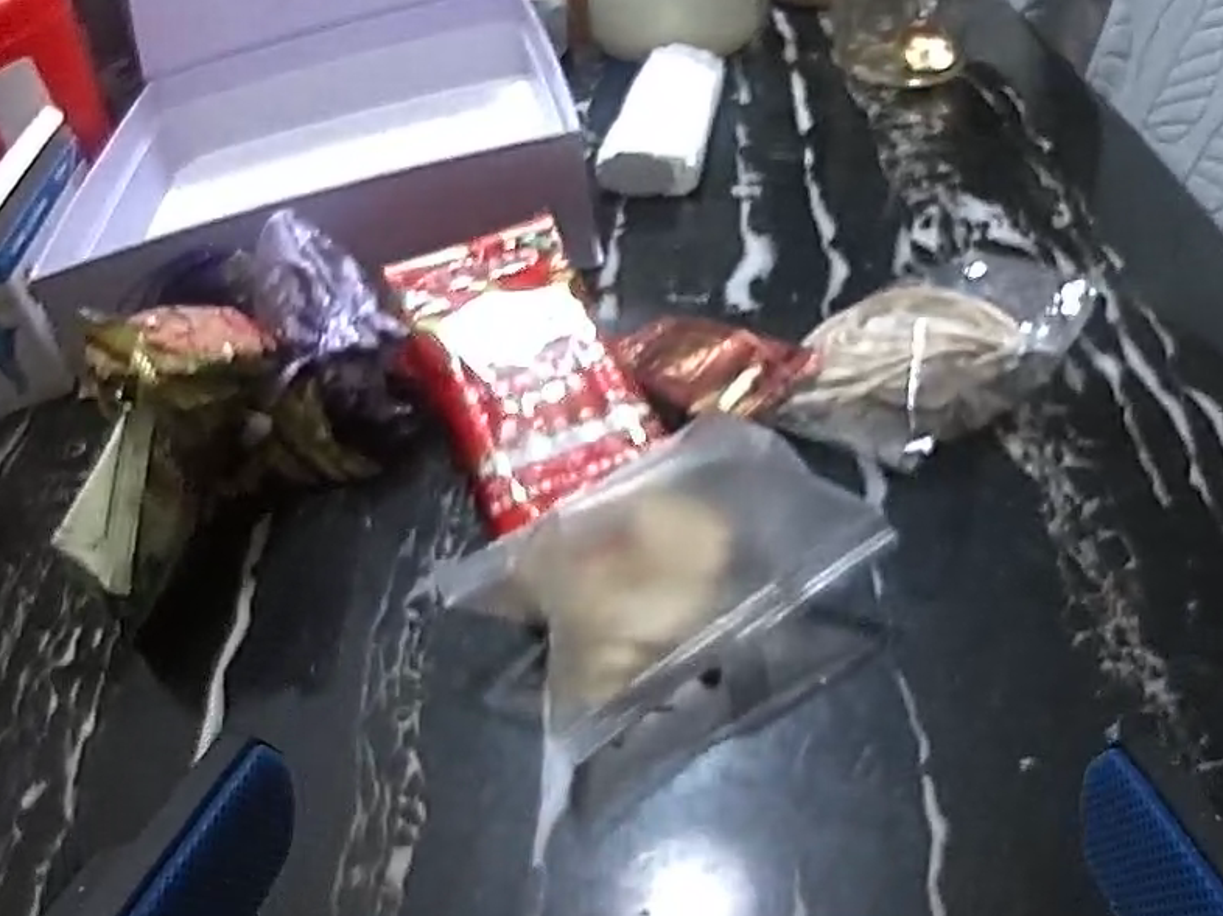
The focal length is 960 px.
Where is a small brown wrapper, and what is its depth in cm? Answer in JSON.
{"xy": [708, 363], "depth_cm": 28.8}
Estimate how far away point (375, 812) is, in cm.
20.6
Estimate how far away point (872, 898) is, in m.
0.185
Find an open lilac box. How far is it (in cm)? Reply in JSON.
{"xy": [336, 126], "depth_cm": 48.6}
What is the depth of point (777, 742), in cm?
21.4
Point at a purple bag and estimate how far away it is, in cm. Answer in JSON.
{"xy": [311, 291], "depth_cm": 27.3}
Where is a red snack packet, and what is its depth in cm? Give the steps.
Pixel: (539, 375)
Edges: (436, 407), (598, 328)
Size in pixels = sqrt((598 - 436)^2 + (407 - 328)^2) = 180 px
Real size ≈ 5.4 cm
Distance = focal length * real size / size in pixels = 960 * 5.4 / 180 = 28.8 cm
